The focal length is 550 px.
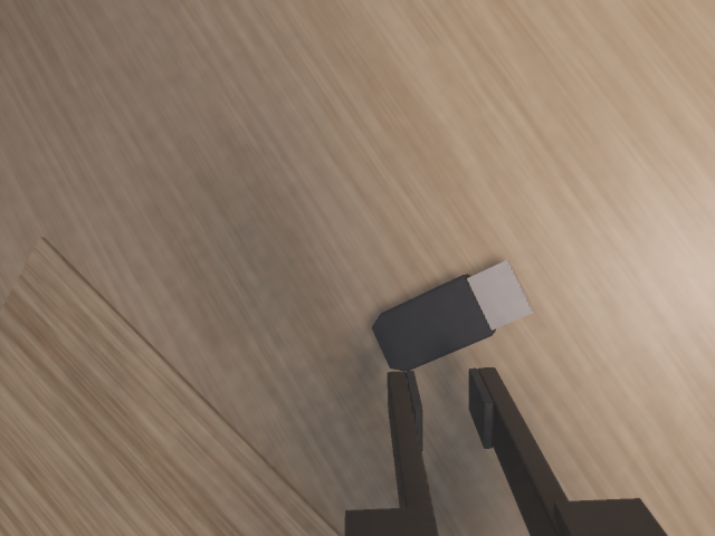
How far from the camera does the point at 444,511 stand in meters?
0.221

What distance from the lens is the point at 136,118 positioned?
0.269 meters

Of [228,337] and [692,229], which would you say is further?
[228,337]

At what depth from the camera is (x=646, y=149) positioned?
0.192 m

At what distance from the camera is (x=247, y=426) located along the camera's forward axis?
0.252 metres

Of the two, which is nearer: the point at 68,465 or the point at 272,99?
the point at 272,99

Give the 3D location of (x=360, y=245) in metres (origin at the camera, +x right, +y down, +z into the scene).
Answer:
(0.001, -0.010, 0.230)

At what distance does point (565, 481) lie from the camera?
0.671ft

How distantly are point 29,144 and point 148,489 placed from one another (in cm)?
19.0

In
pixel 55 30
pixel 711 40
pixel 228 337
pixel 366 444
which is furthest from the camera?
pixel 55 30

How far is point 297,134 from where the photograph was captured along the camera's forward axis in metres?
0.239

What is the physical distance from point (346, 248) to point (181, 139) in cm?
9.8

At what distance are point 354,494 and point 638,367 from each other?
0.123m

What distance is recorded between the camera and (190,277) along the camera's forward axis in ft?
0.854

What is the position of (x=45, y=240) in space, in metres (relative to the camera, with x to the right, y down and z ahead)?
(-0.164, -0.014, 0.290)

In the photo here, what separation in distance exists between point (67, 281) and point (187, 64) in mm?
126

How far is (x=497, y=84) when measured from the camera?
20.9 centimetres
